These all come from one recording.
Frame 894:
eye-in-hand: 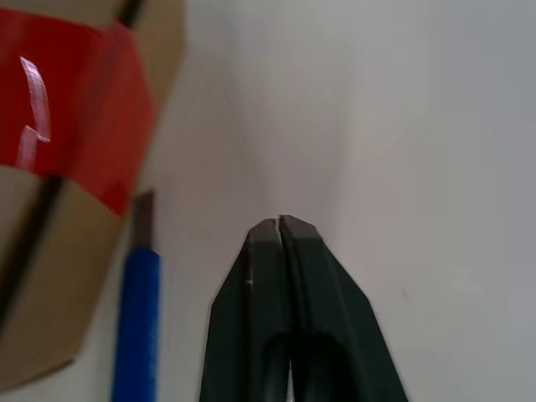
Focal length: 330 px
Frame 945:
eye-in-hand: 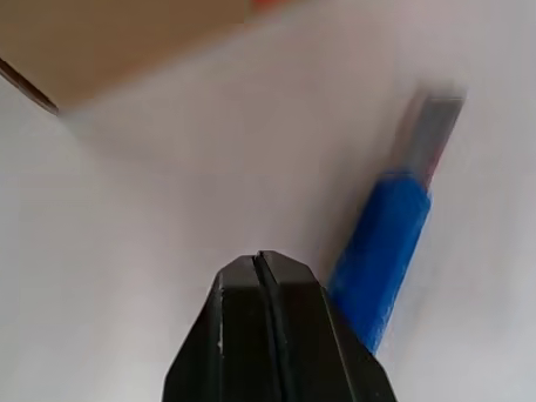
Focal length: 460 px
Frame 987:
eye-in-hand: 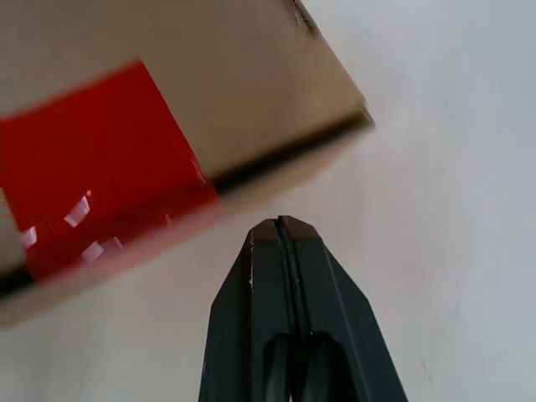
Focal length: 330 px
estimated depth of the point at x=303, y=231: 0.079 m
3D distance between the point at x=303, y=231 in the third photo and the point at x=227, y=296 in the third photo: 0.025 m
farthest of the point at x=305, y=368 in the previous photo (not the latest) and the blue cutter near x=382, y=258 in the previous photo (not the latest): the blue cutter near x=382, y=258 in the previous photo (not the latest)
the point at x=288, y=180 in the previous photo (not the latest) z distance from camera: 0.122 m
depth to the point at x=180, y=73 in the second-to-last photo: 0.128 m
